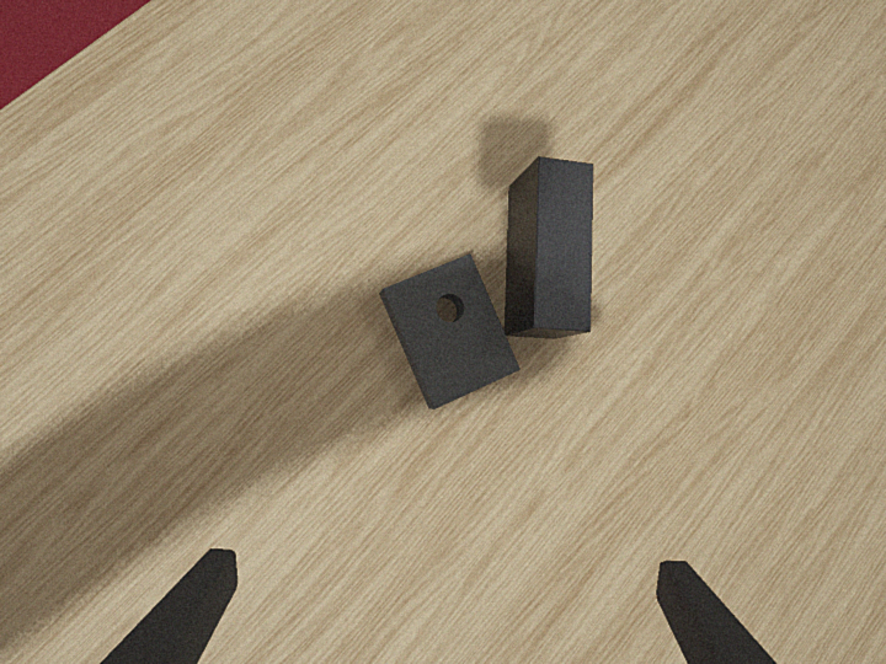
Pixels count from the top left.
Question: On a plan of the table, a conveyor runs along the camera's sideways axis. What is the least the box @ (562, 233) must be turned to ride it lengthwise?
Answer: ~88 deg

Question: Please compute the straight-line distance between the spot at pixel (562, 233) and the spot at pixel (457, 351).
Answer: ~9 cm

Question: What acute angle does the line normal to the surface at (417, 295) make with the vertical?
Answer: ~0 deg

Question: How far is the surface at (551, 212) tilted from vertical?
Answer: ~90 deg

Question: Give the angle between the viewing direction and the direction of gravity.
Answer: ~13 deg

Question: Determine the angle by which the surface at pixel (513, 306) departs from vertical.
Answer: ~0 deg

